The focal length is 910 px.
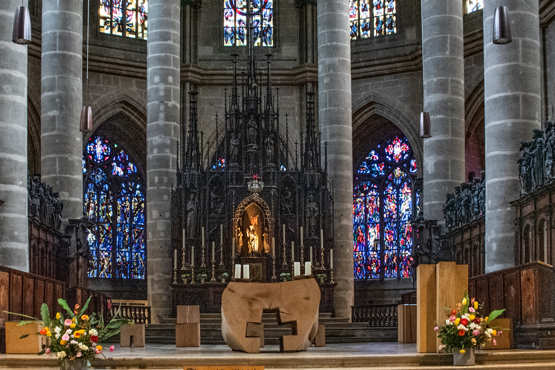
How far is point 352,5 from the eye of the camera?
33608 mm

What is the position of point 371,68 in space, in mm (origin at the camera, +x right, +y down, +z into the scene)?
(3362, -4159, 32433)

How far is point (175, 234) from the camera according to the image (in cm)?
2357

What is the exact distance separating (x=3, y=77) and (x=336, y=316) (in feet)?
37.8

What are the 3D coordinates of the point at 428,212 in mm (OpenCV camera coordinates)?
(3715, 681, 22466)

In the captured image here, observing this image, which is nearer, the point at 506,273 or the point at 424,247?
the point at 506,273

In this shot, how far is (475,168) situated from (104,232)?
12.9 m

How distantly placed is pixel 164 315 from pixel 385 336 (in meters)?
7.71

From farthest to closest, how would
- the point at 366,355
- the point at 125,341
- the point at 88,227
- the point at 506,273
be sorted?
the point at 88,227 → the point at 125,341 → the point at 506,273 → the point at 366,355

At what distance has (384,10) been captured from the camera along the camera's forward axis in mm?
33183

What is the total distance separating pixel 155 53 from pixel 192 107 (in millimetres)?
2617

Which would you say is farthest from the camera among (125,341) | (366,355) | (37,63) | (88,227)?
(37,63)

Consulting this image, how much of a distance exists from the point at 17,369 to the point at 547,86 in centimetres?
1979

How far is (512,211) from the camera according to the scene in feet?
51.5

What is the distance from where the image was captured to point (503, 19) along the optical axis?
14.5m

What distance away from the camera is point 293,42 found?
112ft

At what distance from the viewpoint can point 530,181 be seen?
15.1m

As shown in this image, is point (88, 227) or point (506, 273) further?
point (88, 227)

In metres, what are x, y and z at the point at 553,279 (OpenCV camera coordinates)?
(3.55, 1.22, 11.82)

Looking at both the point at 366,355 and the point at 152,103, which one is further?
the point at 152,103

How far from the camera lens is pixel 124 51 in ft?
106

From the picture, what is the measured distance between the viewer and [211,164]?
30.8 m

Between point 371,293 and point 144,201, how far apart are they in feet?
28.2
